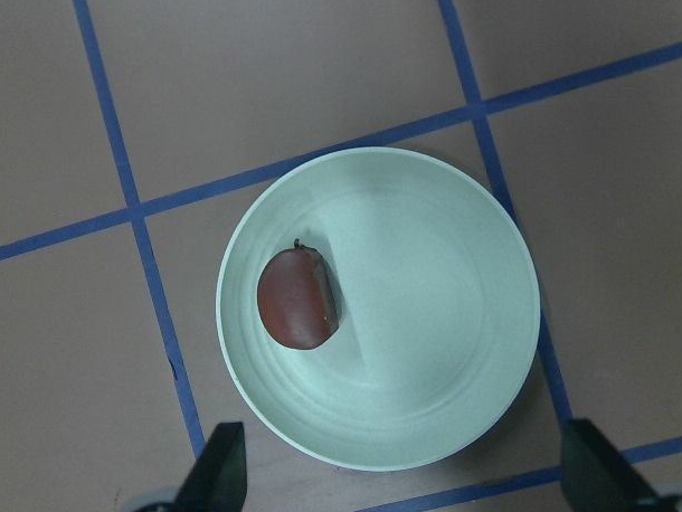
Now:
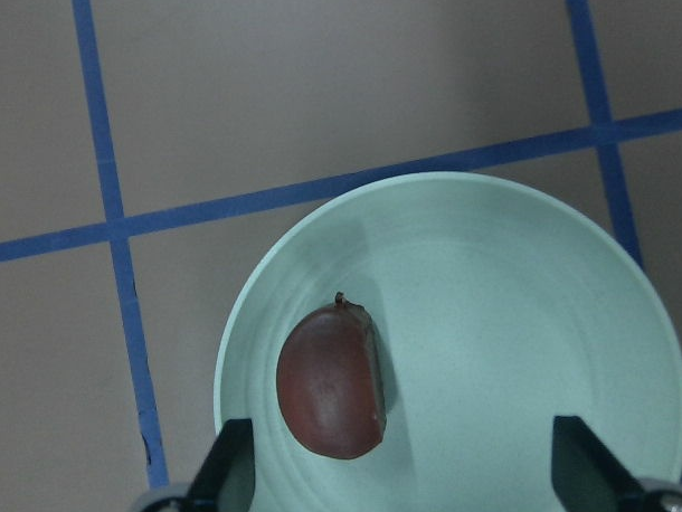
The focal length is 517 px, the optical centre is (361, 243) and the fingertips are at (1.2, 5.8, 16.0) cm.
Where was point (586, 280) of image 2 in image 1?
[468, 215]
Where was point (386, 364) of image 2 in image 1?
[335, 287]
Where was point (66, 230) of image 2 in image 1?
[98, 217]
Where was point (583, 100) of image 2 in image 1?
[459, 86]
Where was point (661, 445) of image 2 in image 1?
[526, 323]
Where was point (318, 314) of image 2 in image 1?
[281, 254]
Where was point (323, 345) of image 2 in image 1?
[286, 275]
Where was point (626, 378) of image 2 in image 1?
[502, 280]
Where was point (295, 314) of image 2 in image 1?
[268, 258]
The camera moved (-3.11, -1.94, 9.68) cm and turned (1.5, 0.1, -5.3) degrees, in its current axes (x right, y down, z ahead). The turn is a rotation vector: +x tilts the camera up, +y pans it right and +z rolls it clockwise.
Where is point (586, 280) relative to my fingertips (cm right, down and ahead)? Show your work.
Same point in image 1: (468, 215)
Lens distortion: small
Corrected for the turn = (468, 215) rotated by (-1.5, -0.1, 5.3) degrees = (468, 238)
Parallax in x = 468 − 586 = -118 px
Pixels from centre = 468 − 361 = 107 px
Depth = (focal length × move right − pixels from centre × move ahead) ÷ parallax = (517 × (-3.11) − 107 × 9.68) ÷ (-118) = (-1607.87 − 1035.76) ÷ (-118) = -2643.63 ÷ (-118) = 22.4 cm
Right of the camera = (x − centre x) × depth ÷ focal length = (586 − 361) × 22.4 ÷ 517 = 9.7 cm
Down from the camera = (y − centre y) × depth ÷ focal length = (280 − 243) × 22.4 ÷ 517 = 1.6 cm
From the fingertips = (right, down, depth) − fingertips = (9.7, 1.6, 22.4) − (1.2, 5.8, 16.0) = (8.5, -4.2, 6.4) cm
Between the fingers? no
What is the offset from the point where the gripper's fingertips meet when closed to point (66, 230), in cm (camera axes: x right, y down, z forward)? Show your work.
Same point in image 1: (98, 217)
Lens distortion: small
Corrected for the turn = (98, 217) rotated by (-1.5, -0.1, 5.3) degrees = (100, 206)
Parallax in x = 100 − 66 = 34 px
Pixels from centre = 100 − 361 = -261 px
Depth = (focal length × move right − pixels from centre × move ahead) ÷ parallax = (517 × (-3.11) − (-261) × 9.68) ÷ 34 = (-1607.87 − (-2526.48)) ÷ 34 = 918.61 ÷ 34 = 27.0 cm
Right of the camera = (x − centre x) × depth ÷ focal length = (66 − 361) × 27.0 ÷ 517 = -15.4 cm
Down from the camera = (y − centre y) × depth ÷ focal length = (230 − 243) × 27.0 ÷ 517 = -0.7 cm
From the fingertips = (right, down, depth) − fingertips = (-15.4, -0.7, 27.0) − (1.2, 5.8, 16.0) = (-16.6, -6.5, 11.0) cm
Between the fingers? no
